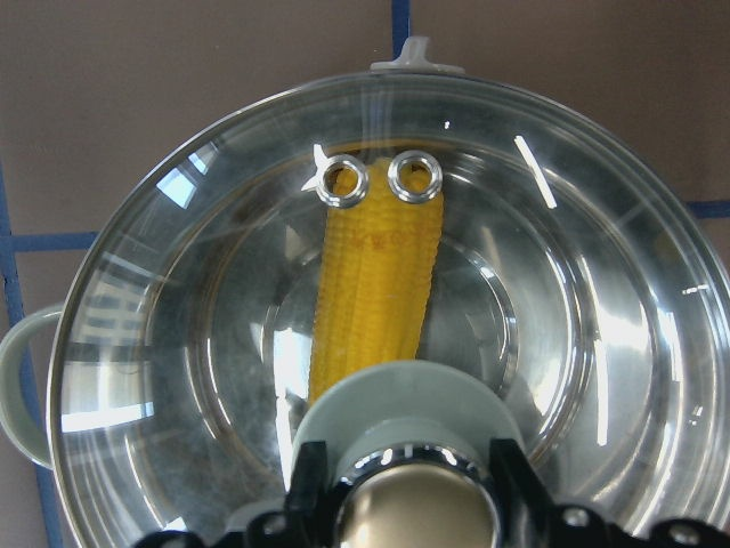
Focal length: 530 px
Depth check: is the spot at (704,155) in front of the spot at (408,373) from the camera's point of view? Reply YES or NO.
NO
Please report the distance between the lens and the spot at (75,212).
310 mm
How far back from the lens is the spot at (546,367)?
271 mm
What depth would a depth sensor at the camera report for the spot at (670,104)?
298 mm
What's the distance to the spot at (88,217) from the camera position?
311 mm
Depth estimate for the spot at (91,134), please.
302 mm
